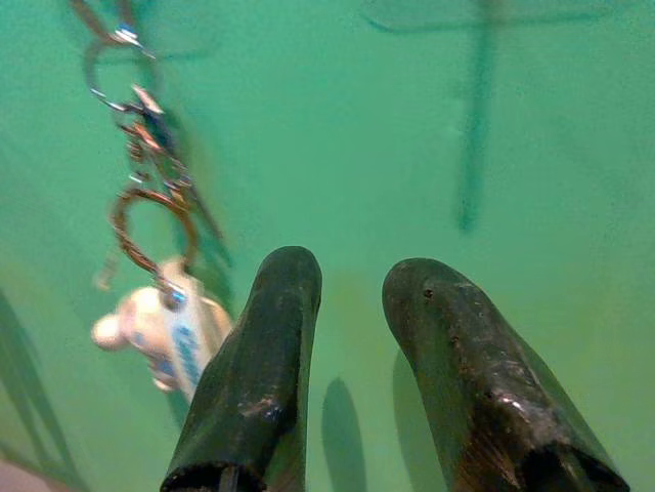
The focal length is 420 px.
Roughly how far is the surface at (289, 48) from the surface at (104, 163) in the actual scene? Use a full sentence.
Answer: The 3D distance between the surface at (289, 48) and the surface at (104, 163) comes to 3.1in.
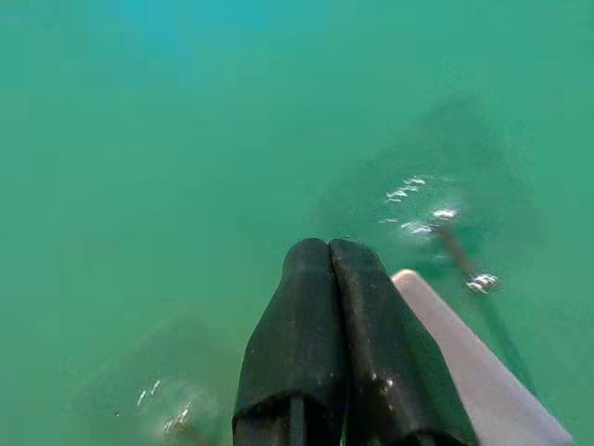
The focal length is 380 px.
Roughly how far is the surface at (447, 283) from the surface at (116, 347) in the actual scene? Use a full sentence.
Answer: The 3D distance between the surface at (447, 283) and the surface at (116, 347) comes to 4.1in.
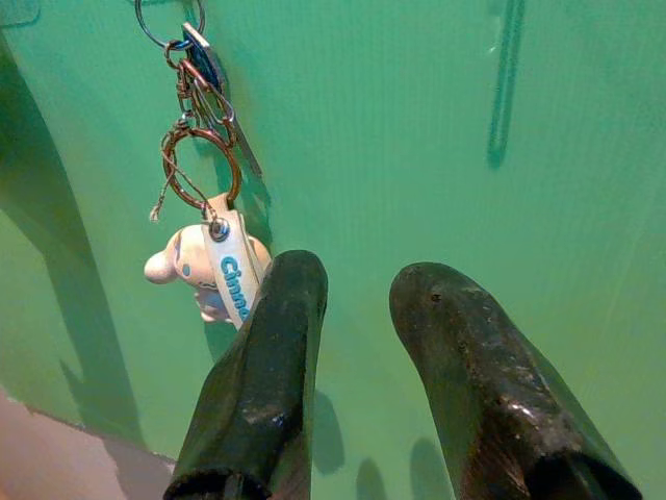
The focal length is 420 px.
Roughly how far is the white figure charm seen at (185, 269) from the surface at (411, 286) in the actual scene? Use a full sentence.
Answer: The 3D distance between the white figure charm seen at (185, 269) and the surface at (411, 286) comes to 3.5in.
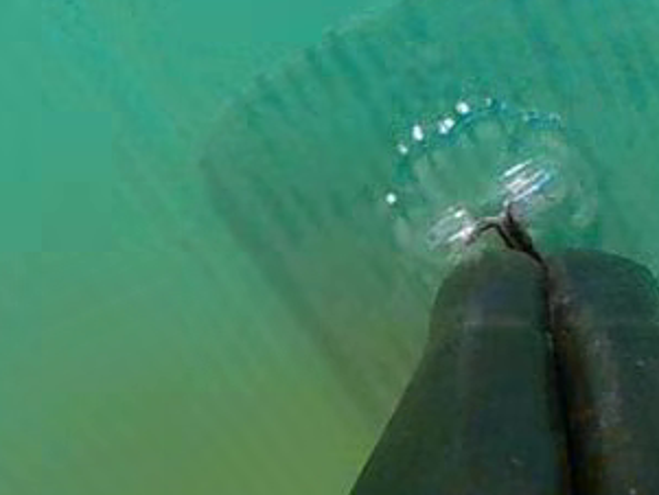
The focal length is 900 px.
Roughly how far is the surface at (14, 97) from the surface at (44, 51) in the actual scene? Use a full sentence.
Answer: The 3D distance between the surface at (14, 97) and the surface at (44, 51) comes to 0.2in.
